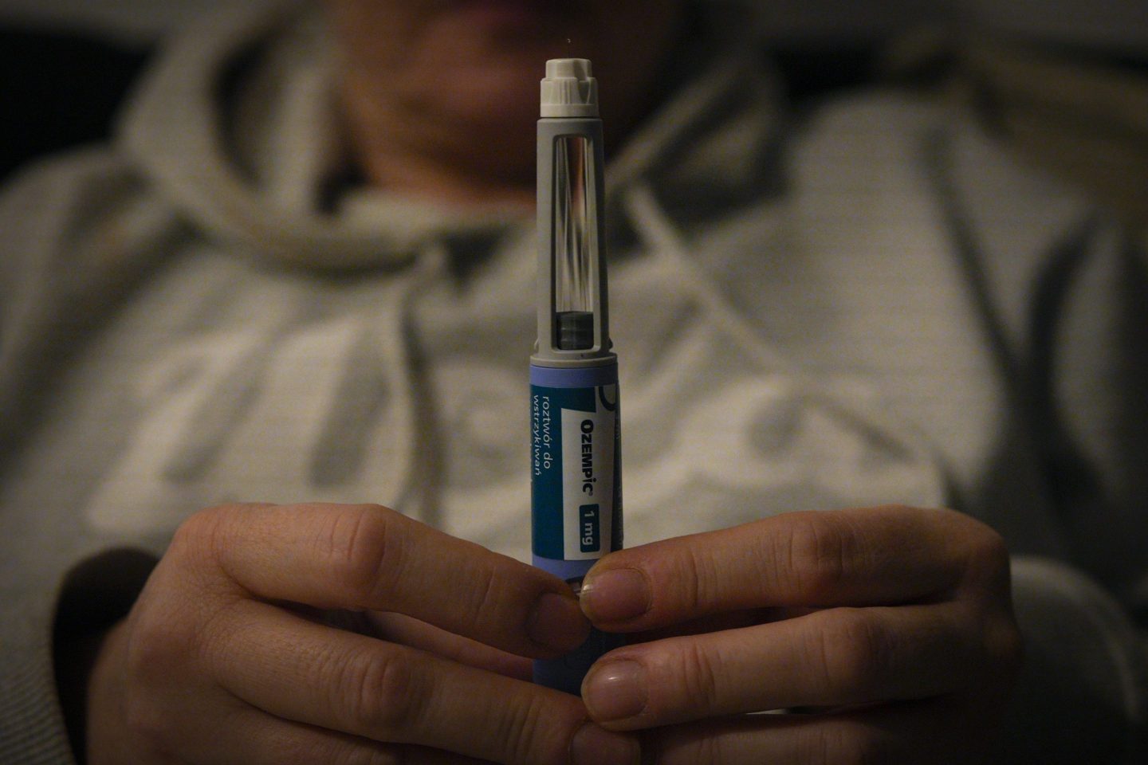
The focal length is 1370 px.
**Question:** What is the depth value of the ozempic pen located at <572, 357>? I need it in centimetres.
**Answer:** Approximately 27.0 cm.

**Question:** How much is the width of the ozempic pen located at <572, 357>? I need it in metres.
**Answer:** Something like 0.016 m.

